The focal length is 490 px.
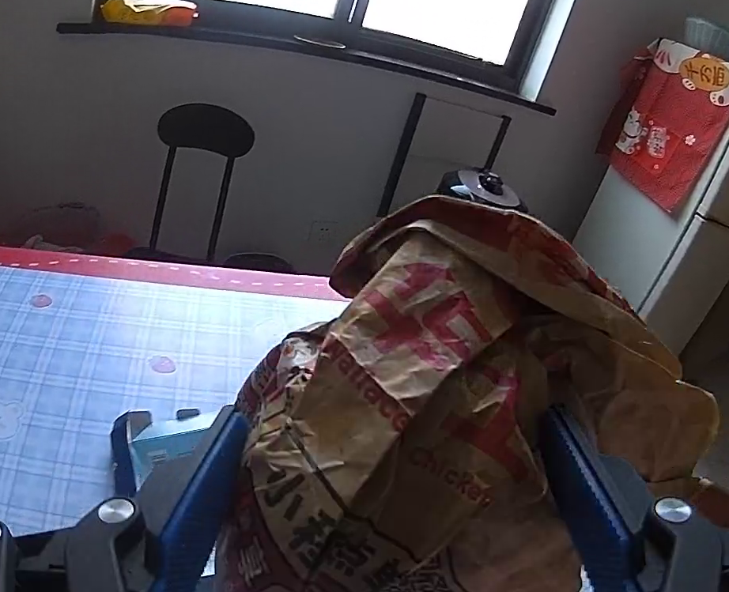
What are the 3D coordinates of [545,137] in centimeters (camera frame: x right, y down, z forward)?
(64.6, -57.2, 160.7)

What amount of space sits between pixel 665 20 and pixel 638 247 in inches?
36.87

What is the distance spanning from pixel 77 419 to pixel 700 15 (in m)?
2.303

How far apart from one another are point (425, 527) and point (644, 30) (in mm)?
1972

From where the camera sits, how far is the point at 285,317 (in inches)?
22.47

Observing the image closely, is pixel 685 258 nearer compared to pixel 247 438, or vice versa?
pixel 247 438

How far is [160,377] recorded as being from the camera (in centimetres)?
44.5

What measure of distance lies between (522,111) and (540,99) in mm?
96

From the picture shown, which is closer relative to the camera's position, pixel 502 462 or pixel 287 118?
pixel 502 462

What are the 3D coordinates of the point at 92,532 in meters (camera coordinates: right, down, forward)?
(-0.045, 0.039, 0.064)

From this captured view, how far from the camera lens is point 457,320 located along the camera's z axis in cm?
10.2

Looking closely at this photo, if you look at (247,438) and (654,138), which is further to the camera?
(654,138)

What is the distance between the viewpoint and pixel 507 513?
0.095 meters

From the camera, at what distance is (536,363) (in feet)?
0.352

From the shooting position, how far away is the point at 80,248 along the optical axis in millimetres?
1108

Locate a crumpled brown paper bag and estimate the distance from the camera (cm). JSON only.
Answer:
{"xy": [434, 401], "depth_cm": 9.5}

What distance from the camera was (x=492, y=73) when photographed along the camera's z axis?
1543 mm

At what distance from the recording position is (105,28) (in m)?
0.932
